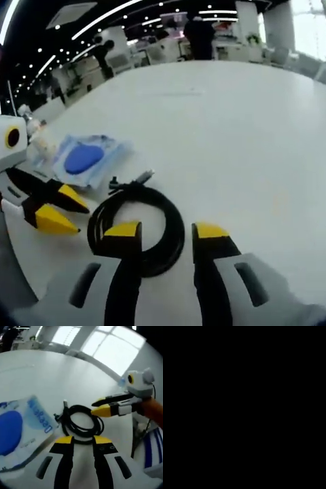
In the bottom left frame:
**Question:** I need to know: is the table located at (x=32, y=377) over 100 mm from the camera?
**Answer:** yes

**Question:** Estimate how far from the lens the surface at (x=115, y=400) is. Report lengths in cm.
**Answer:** 19.4 cm

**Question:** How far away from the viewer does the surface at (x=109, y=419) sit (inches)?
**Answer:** 10.0 in

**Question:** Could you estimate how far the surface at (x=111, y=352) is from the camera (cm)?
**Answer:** 158.7 cm

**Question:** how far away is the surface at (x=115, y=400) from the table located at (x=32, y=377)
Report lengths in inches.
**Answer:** 11.6 in

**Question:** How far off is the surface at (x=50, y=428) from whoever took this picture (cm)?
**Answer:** 10.8 cm

